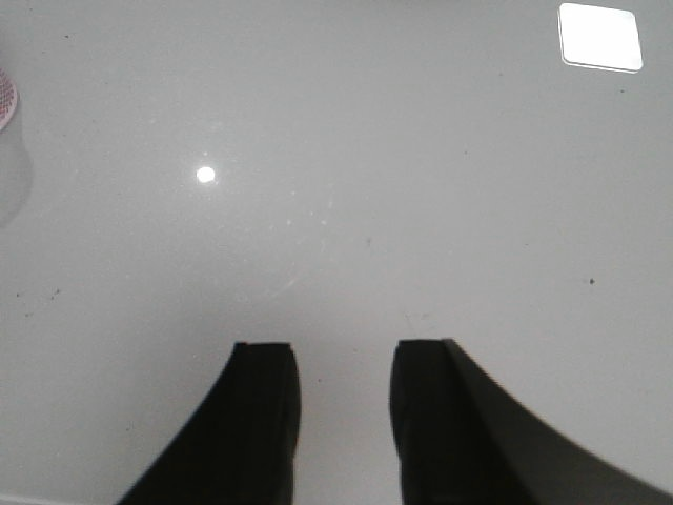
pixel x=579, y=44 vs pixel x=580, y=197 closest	pixel x=580, y=197
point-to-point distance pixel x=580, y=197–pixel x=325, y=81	0.210 meters
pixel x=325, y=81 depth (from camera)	0.409 meters
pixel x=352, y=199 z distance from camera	0.366 meters
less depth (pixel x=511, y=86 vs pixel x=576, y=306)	pixel x=576, y=306
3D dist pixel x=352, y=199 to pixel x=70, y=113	0.218 meters
